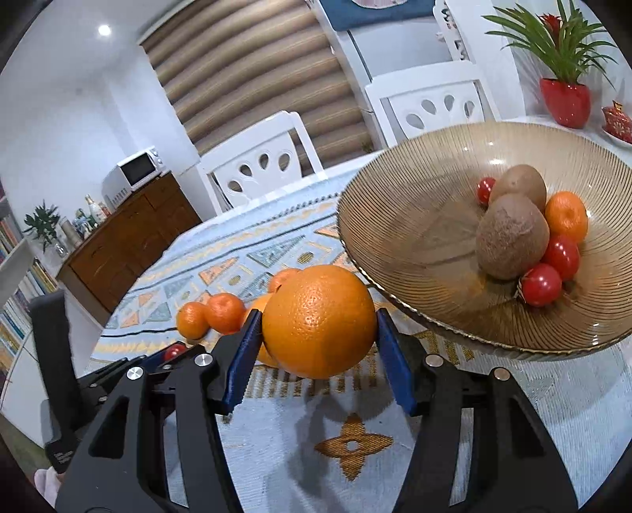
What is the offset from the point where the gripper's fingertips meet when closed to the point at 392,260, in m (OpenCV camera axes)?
(0.058, -0.030, 0.053)

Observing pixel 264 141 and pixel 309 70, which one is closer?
pixel 264 141

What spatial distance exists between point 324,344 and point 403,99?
64.0 cm

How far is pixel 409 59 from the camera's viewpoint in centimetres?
74.8

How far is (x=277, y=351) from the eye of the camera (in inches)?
3.96

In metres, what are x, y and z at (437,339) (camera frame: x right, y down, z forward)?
(0.079, 0.057, 0.138)

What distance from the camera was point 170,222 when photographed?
1.498 m

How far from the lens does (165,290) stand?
0.367m

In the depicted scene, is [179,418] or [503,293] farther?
[503,293]

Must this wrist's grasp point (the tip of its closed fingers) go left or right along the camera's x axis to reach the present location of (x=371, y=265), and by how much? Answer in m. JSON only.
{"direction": "right", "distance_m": 0.035}

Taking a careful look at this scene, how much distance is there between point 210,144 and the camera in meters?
1.640

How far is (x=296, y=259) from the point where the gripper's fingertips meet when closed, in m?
0.152

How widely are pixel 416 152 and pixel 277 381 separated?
25.5 cm

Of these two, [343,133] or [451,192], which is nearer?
[451,192]

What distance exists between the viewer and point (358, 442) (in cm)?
10.7

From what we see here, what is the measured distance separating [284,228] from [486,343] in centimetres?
30.2

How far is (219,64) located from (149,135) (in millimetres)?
824

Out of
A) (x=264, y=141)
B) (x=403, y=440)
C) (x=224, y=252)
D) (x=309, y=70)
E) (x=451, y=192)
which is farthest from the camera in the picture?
(x=309, y=70)

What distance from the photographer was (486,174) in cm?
21.5

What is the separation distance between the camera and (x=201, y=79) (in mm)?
1316

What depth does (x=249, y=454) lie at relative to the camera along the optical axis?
11.9cm

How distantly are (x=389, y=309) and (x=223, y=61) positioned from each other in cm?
190.9

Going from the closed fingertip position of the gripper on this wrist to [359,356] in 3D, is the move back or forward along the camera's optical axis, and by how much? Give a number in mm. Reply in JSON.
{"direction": "back", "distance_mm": 26}

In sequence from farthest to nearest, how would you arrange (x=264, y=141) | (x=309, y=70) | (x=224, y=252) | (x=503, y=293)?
(x=309, y=70), (x=264, y=141), (x=224, y=252), (x=503, y=293)

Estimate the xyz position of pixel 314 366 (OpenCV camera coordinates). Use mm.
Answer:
(-1, 49, 96)

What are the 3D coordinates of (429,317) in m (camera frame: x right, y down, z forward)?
(0.041, 0.024, 0.079)

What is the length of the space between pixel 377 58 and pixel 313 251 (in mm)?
1004
